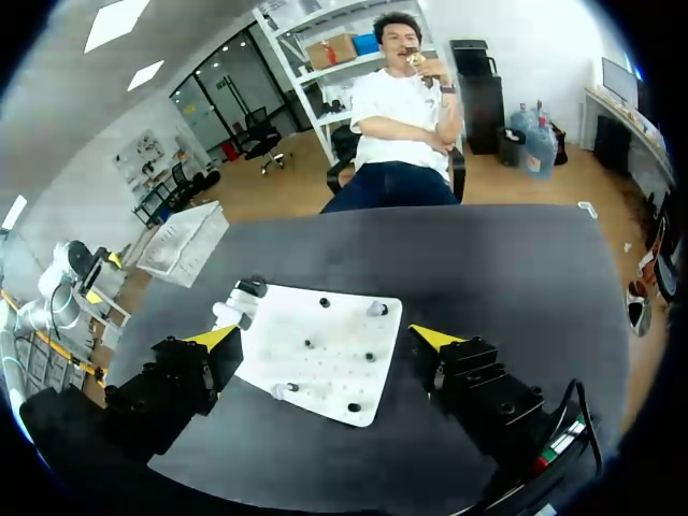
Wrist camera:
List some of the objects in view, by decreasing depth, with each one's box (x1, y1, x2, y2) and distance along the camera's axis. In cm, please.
1. black office chair: [169, 163, 202, 213], 291.7 cm
2. black office chair: [245, 108, 284, 175], 263.8 cm
3. white metal shelf: [317, 111, 352, 127], 165.9 cm
4. black trash bin: [498, 128, 526, 167], 126.6 cm
5. white metal shelf: [297, 47, 435, 84], 116.4 cm
6. black office chair: [327, 148, 465, 203], 72.8 cm
7. white plastic basket: [137, 201, 229, 288], 45.2 cm
8. white perforated board: [235, 285, 402, 427], 25.7 cm

